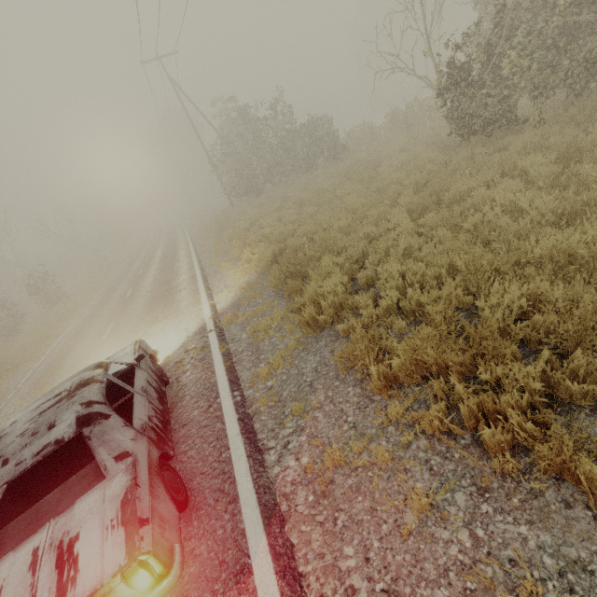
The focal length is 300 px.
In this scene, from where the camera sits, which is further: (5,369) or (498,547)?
(5,369)

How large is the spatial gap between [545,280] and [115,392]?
5954mm

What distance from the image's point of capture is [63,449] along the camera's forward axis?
351cm

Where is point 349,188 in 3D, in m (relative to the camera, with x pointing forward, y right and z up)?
(11.57, 1.97, 4.25)

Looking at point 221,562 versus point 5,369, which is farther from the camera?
point 5,369

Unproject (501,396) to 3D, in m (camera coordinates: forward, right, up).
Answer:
(2.51, 1.71, -0.83)

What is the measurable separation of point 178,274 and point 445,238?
11.4 metres

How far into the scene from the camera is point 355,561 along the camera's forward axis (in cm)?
233

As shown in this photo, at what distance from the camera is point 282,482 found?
3.12 meters

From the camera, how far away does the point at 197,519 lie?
3.05 meters

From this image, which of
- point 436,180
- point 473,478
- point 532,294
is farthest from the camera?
point 436,180

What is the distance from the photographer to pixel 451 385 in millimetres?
3205

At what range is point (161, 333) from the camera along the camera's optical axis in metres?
8.02

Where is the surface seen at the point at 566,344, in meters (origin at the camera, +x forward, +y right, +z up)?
(2.87, 2.58, -0.44)

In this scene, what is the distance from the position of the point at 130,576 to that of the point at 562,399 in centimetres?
363

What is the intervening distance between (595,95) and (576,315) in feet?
25.2

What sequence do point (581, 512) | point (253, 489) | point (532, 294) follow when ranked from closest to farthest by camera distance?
point (581, 512)
point (253, 489)
point (532, 294)

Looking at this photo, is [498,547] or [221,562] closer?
[498,547]

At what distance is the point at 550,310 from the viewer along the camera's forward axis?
299cm

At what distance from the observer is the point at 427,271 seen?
4781 mm

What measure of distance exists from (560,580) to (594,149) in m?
6.82

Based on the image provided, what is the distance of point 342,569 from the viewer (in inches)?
91.5

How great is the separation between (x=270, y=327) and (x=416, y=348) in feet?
10.9
